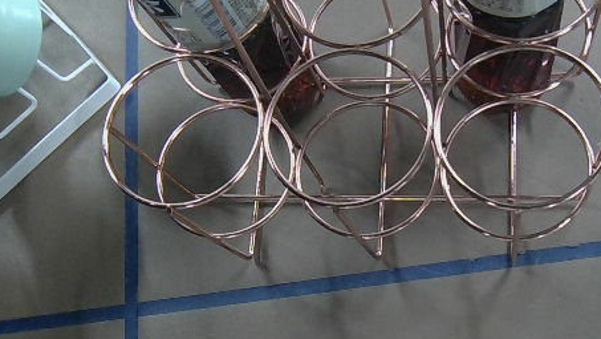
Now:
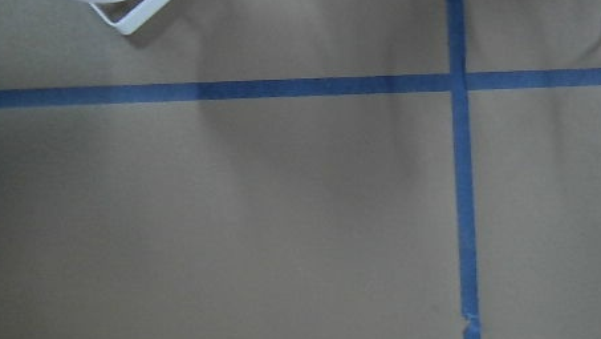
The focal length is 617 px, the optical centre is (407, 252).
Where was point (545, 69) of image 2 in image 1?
[201, 293]
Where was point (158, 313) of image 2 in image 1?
out of view
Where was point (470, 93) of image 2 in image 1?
[140, 319]
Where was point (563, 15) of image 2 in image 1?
[215, 248]
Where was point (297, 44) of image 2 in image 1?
[12, 292]
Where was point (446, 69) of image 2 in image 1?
[122, 301]
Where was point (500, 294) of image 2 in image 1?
out of view
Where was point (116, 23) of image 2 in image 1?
out of view
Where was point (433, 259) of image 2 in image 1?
out of view
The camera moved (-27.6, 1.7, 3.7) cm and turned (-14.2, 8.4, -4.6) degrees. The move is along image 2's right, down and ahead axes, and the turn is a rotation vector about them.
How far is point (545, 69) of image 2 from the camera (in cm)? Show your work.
In image 1: (201, 293)
Lens distortion: small
Corrected for the turn = (201, 293) rotated by (14.2, -8.4, 4.6) degrees = (93, 114)
Disparity in x = 93 - 545 = -452 px
Pixels from centre = 93 - 407 = -314 px
Depth = (focal length * move right - pixels from centre * move ahead) / disparity = (617 * (-27.6) - (-314) * 3.7) / (-452) = (-17029.2 - (-1161.8)) / (-452) = -15867.4 / (-452) = 35.1 cm
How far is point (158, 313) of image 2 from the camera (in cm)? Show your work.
In image 1: out of view, so can't triangulate
Estimated depth: about 34.3 cm
